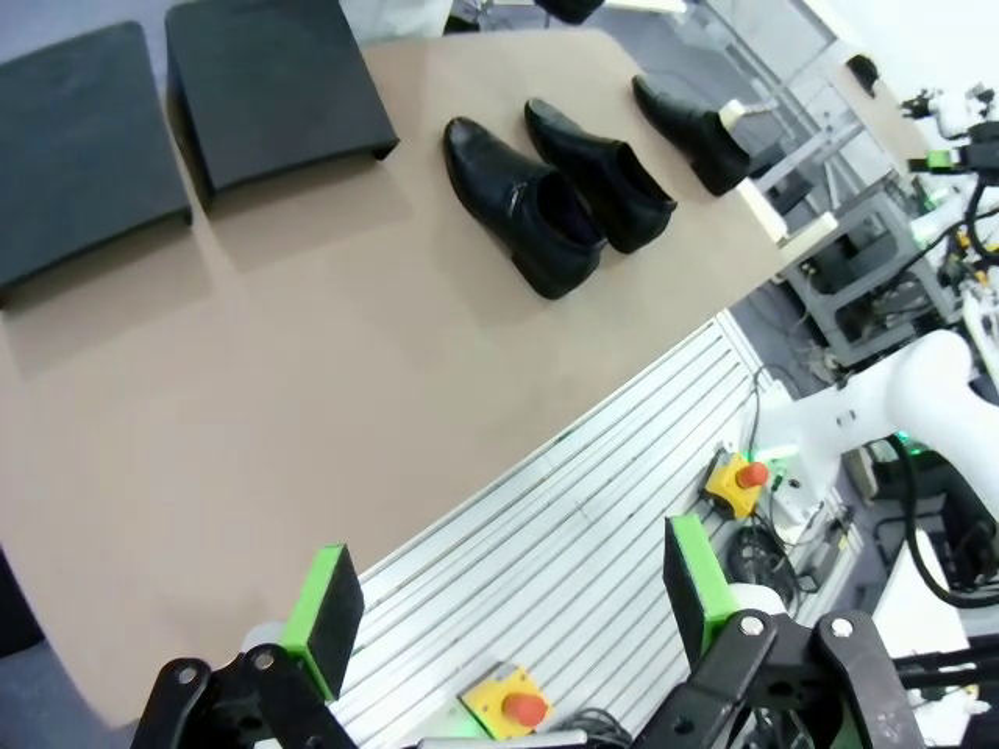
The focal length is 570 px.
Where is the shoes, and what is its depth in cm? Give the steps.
Position in the image: (522, 203)
Opposite edges: (485, 227), (555, 169)
Size in pixels = sqrt((555 - 485)^2 + (227 - 169)^2) = 91 px
Actual size: about 10.6 cm
Depth = focal length * actual size / size in pixels = 570 * 10.6 / 91 = 66.4 cm
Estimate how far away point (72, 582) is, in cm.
35.8
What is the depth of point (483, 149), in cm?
64.8
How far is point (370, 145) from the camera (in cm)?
56.1
